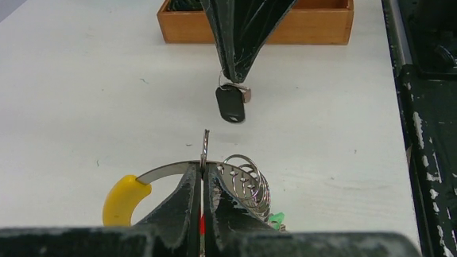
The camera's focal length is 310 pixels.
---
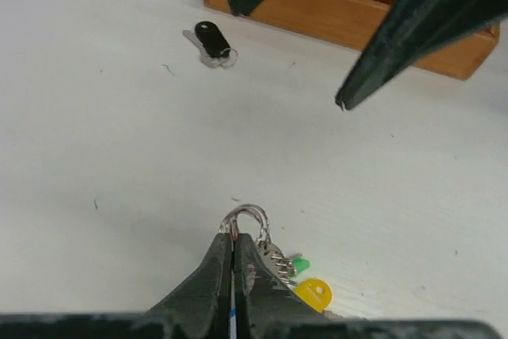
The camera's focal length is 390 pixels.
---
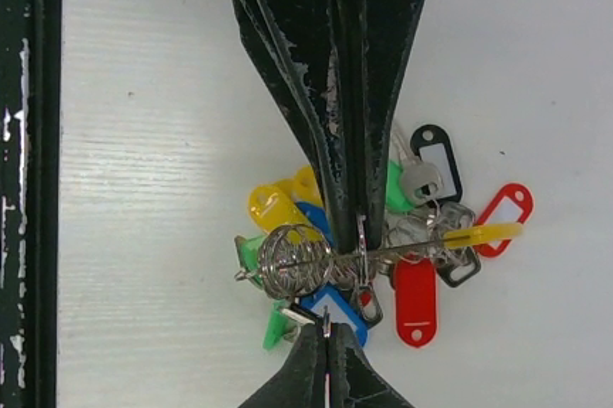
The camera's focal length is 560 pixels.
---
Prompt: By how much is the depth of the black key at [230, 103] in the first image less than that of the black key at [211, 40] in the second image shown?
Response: 4.4 inches

